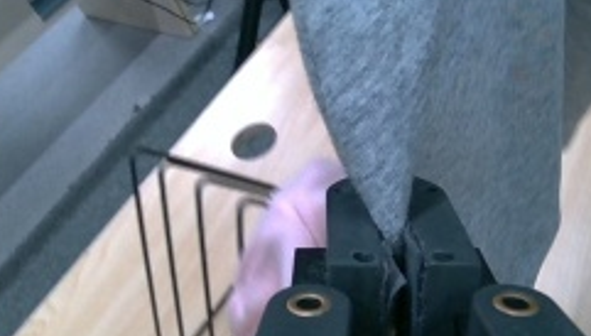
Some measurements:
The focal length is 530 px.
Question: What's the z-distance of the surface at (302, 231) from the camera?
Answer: 231 millimeters

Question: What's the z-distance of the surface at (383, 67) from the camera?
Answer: 83 millimeters

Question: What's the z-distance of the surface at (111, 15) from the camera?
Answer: 1951 millimeters

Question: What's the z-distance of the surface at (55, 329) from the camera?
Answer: 480 millimeters

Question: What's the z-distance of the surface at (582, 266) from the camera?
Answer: 374 millimeters

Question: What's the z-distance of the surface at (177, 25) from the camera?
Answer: 1773 millimeters

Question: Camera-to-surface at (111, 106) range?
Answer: 1671 millimeters

